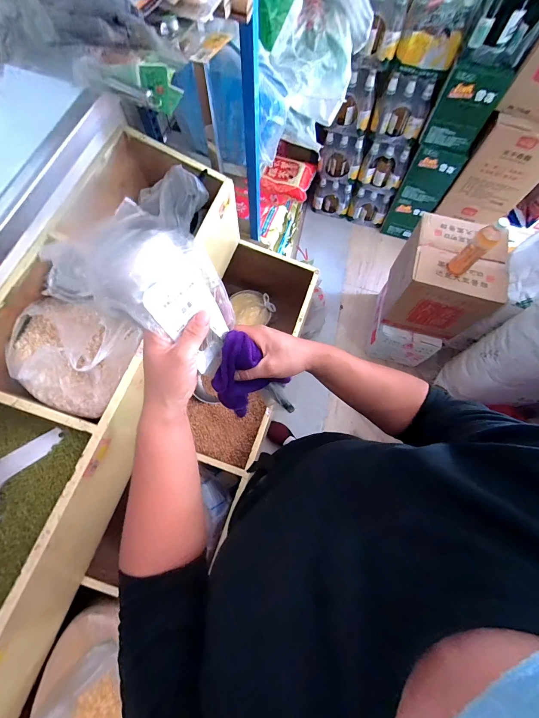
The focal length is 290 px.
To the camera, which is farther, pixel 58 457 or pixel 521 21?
pixel 521 21

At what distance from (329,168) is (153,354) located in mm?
1679

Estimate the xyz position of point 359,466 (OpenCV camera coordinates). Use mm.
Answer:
(91, 109, 296)

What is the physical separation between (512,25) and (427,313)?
3.248 ft

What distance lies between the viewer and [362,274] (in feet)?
5.410

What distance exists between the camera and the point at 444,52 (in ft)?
3.524

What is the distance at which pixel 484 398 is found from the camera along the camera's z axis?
3.791 ft

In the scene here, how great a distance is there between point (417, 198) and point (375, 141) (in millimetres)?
353

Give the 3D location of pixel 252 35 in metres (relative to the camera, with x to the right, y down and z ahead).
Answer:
(-0.032, -0.625, 0.567)

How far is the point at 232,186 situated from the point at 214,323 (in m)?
0.613

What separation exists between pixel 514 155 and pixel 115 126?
145.1cm

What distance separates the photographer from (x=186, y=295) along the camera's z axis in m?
0.308

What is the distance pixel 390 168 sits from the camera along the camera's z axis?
1.470m

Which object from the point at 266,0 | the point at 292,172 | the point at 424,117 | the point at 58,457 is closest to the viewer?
the point at 58,457

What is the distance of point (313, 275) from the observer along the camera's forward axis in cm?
100.2

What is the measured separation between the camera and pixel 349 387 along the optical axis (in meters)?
0.402

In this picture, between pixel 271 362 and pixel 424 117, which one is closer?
pixel 271 362

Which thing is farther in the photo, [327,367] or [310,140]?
[310,140]

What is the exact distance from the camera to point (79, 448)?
584mm

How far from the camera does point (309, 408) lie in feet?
4.713

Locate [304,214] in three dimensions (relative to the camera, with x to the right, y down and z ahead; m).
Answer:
(0.212, -0.864, 1.752)

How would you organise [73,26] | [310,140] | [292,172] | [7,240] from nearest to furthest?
[7,240] < [73,26] < [310,140] < [292,172]

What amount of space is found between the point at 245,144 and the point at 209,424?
80.3 centimetres
